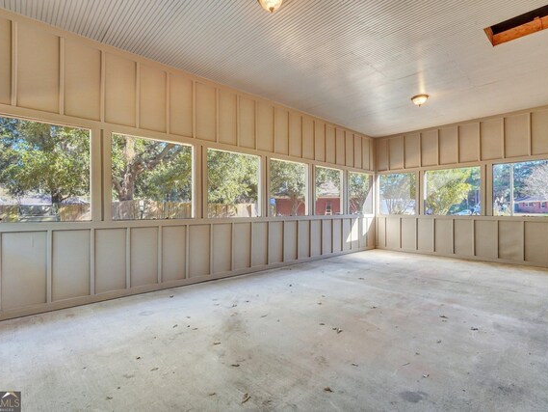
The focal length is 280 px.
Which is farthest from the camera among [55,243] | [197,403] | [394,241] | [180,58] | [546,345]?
[394,241]

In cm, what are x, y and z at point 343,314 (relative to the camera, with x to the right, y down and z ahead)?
(90, 141, 375)

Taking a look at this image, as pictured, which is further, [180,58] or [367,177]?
[367,177]

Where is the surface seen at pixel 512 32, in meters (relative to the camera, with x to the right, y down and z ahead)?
(3.30, -2.40, 4.02)

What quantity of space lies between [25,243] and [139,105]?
2555 millimetres

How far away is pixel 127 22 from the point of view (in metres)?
3.75

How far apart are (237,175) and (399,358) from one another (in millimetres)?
4387

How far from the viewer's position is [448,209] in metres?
8.31

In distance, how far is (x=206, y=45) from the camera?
4.27 meters

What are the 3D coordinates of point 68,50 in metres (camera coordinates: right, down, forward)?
(-2.90, -2.19, 3.95)

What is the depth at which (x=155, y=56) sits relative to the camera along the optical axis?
4.60 metres

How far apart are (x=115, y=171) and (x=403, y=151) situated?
8.28 m

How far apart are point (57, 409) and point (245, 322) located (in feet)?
6.24

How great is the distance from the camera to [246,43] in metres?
4.21

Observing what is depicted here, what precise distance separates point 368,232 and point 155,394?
8.54 metres

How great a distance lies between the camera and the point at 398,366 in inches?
99.1

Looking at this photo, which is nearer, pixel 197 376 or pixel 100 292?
pixel 197 376

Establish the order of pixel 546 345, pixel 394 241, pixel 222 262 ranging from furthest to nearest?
pixel 394 241, pixel 222 262, pixel 546 345

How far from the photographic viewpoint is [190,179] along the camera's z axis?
5.27 m

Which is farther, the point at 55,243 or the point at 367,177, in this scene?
the point at 367,177

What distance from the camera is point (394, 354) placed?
272cm

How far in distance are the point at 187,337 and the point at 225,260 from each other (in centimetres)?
270

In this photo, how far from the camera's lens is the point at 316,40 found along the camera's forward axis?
4.09 meters
